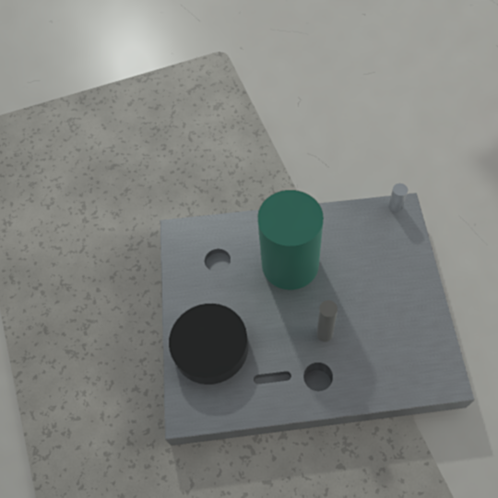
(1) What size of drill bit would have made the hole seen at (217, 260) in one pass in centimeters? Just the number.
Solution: 2
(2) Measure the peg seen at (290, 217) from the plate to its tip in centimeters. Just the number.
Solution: 7
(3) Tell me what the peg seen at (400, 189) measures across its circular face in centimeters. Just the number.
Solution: 1
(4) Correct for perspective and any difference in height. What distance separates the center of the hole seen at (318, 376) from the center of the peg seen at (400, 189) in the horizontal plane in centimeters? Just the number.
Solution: 15
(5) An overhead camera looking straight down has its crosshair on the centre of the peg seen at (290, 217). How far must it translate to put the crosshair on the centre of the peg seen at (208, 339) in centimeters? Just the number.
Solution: 8
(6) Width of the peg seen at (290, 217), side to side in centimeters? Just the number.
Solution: 4
